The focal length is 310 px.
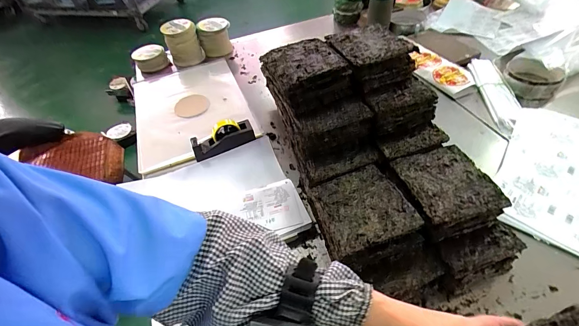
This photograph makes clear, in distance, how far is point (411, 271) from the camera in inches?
24.70

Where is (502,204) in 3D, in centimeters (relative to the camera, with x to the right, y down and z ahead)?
(43.5, 8.5, 63.4)

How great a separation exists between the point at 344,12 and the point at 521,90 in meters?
0.817

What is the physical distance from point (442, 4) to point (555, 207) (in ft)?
3.879

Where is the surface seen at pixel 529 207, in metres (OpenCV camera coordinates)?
(0.596, 0.109, 0.768)

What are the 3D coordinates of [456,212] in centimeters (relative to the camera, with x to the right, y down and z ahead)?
(33.5, 9.9, 62.3)

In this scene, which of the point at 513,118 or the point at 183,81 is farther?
the point at 183,81

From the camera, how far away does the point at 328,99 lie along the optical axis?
77.0cm

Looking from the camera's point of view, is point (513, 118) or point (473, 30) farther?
point (473, 30)

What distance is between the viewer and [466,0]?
1496 mm

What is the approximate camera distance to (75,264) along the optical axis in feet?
0.746

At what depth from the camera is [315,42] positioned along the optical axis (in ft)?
2.739

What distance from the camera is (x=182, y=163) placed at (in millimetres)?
1022

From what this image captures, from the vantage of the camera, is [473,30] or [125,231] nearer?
[125,231]

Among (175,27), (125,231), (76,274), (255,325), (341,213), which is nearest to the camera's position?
(76,274)

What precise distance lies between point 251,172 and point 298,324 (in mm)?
676

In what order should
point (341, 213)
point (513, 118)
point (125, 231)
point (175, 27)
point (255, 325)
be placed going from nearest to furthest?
point (125, 231)
point (255, 325)
point (341, 213)
point (513, 118)
point (175, 27)

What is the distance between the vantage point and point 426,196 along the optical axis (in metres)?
0.659

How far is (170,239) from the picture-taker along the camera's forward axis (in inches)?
11.41

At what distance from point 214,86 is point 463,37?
3.610 ft

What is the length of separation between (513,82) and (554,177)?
0.398 m

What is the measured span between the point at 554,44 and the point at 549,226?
2.408ft

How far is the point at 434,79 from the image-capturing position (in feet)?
3.696
